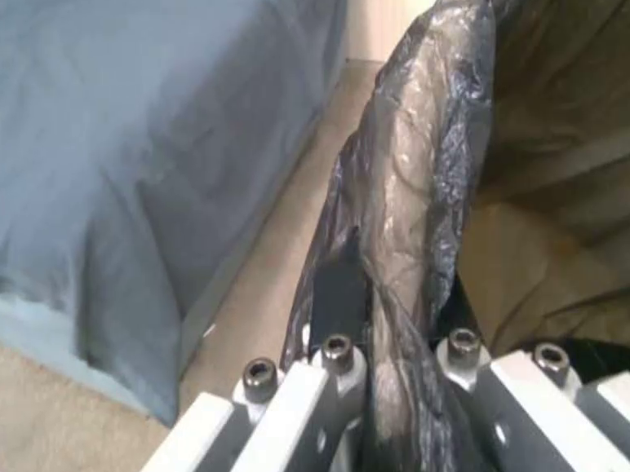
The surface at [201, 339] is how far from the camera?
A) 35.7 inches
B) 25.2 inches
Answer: B) 25.2 inches
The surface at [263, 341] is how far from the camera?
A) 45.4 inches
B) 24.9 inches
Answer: B) 24.9 inches
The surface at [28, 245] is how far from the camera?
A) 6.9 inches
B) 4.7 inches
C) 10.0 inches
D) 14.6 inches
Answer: D) 14.6 inches
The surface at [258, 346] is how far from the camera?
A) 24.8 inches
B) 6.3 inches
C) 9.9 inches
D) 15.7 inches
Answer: A) 24.8 inches
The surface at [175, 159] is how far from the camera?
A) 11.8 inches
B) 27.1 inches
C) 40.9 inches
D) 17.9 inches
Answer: D) 17.9 inches
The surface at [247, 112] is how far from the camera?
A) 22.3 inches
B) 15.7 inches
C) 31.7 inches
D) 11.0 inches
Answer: A) 22.3 inches
